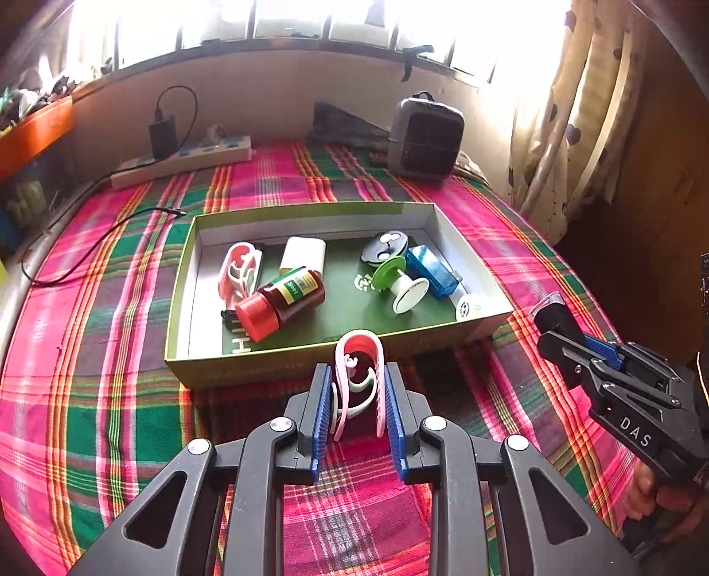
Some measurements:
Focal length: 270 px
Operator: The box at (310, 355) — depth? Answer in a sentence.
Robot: The distance from the camera to the box at (310, 355) comes out to 14.7 cm.
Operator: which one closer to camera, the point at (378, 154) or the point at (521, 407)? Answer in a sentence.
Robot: Of the point at (378, 154) and the point at (521, 407), the camera is closer to the point at (521, 407).
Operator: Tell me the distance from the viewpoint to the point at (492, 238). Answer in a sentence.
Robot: The point at (492, 238) has a depth from the camera of 32.4 cm.
